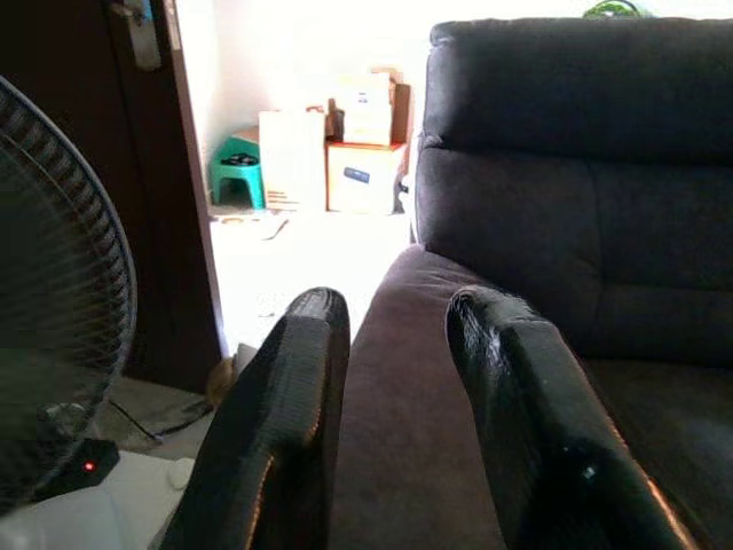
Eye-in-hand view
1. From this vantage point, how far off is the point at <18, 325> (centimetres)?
30.8 centimetres
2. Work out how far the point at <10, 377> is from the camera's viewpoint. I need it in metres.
0.306 metres
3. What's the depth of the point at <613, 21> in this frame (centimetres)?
72.6 centimetres
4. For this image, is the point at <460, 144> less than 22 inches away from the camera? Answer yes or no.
No
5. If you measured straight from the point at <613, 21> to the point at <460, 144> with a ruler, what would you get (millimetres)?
302 millimetres
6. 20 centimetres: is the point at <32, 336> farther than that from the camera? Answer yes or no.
Yes
